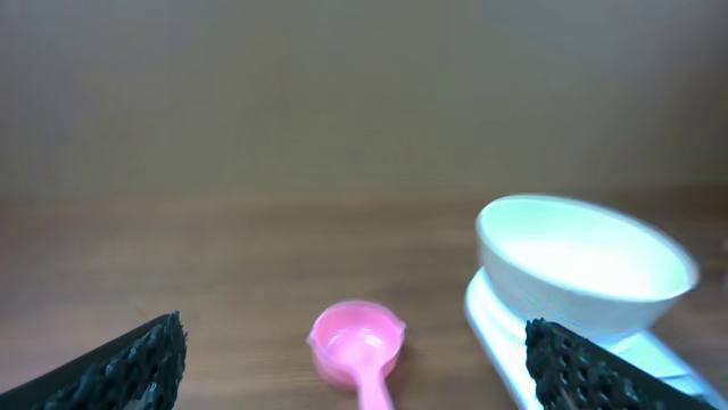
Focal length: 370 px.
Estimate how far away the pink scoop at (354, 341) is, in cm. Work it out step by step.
Physical span ≈ 7.5 cm
Edges: (348, 387), (361, 301)
Apparent span = sqrt((361 - 348)^2 + (387 - 301)^2) = 87 px
Depth = focal length * physical span / apparent span = 370 * 7.5 / 87 = 31.9 cm
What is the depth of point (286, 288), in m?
0.397
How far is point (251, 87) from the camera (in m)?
0.541
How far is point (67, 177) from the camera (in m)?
0.548
